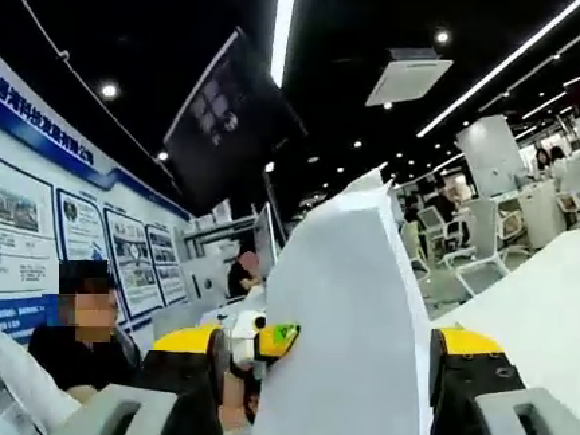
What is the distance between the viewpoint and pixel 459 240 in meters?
3.633

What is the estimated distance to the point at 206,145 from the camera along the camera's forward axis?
0.890 metres

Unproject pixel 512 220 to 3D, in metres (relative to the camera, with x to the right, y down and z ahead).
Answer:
(2.528, 0.072, 2.511)

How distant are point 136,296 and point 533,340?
311.7 centimetres

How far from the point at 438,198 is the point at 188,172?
398.3cm

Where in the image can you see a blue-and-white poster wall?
(71,227)

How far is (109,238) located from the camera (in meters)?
2.387

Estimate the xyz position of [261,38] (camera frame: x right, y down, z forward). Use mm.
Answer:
(-322, -1671, 2267)

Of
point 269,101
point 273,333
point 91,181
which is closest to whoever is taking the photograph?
point 273,333

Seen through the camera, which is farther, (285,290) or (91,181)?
(91,181)

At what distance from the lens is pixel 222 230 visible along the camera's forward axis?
203.95 inches

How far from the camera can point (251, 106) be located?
2.342 ft

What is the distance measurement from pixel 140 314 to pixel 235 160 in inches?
97.69

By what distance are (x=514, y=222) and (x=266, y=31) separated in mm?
3366

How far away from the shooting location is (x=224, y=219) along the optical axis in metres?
5.088

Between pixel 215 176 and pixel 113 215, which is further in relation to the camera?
pixel 113 215

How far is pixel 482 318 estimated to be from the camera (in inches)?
17.42

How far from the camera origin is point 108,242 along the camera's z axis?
233.6 cm
